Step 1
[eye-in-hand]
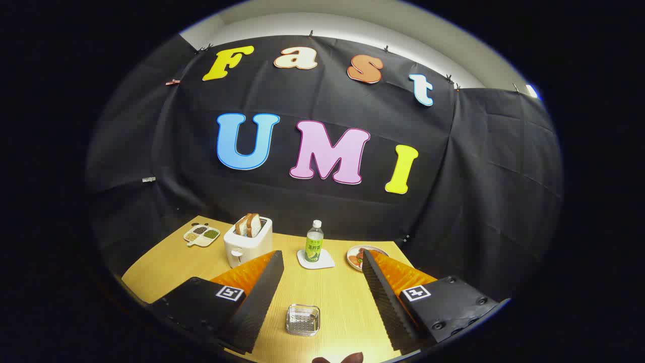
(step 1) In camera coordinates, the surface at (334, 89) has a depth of 0.740 meters.
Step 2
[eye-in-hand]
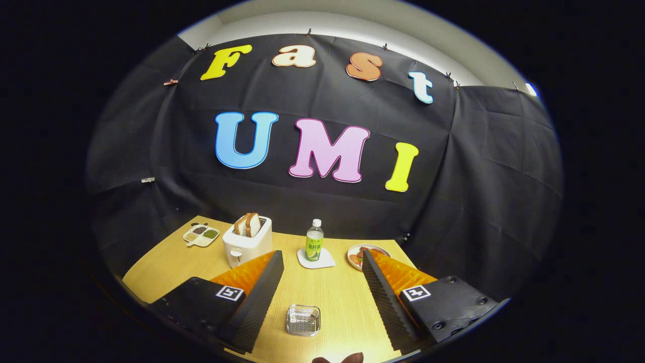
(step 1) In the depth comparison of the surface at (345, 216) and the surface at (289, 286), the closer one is the surface at (289, 286).
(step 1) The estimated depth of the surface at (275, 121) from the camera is 0.756 meters.
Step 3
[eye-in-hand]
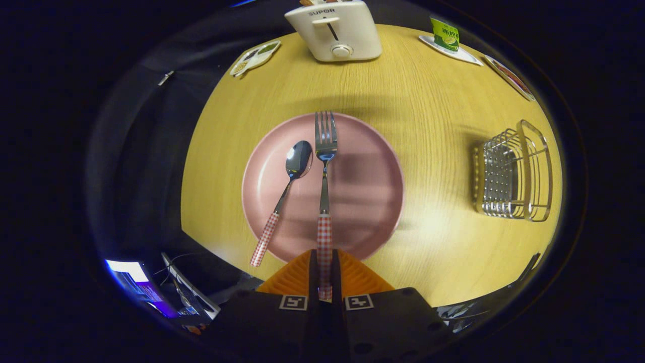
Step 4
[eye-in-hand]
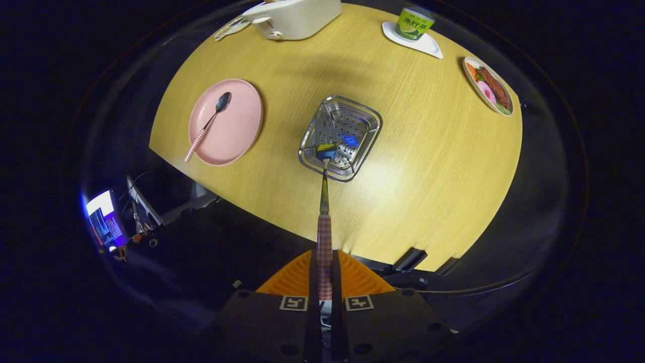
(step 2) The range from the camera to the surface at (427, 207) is 0.986 meters.
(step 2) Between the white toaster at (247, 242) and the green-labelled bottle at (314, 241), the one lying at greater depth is the green-labelled bottle.
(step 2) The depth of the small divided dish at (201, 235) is 0.602 meters.
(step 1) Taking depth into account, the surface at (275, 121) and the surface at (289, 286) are 0.840 meters apart.
